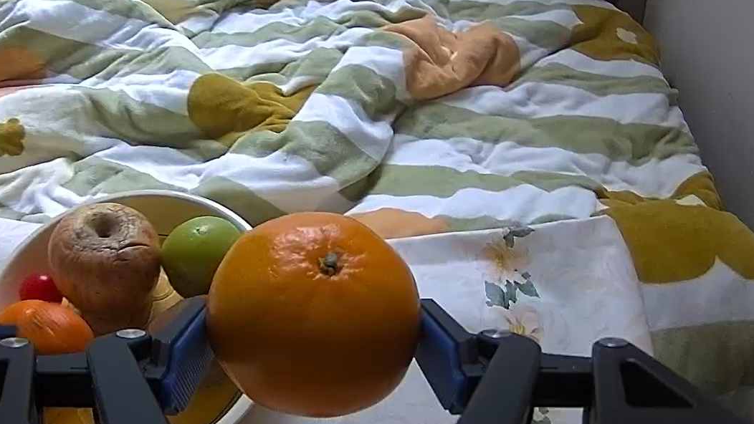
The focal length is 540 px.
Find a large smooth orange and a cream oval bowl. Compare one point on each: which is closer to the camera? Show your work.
Large smooth orange: at (312, 302), depth ≈ 11.1 cm
Cream oval bowl: at (165, 208), depth ≈ 34.9 cm
Comparison: 11.1 < 34.9
Closer to the camera: large smooth orange
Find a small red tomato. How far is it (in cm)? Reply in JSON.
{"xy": [37, 286], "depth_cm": 29.6}
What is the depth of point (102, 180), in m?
0.678
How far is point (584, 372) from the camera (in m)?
0.083
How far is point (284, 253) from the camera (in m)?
0.118
